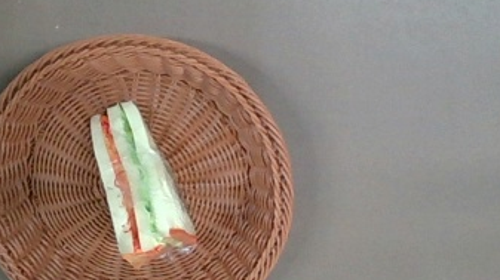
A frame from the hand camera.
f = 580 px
Suppose the robot's fingers can barely span the basket at (37, 185). Would they span the sandwich? -> yes
If a camera held a short fixed distance away must tile images to capture a whole object, which of the basket at (37, 185) or the sandwich would need fewer tiles? -> the sandwich
Would tapping the sandwich from the right move it closer to the middle of the image? -> no
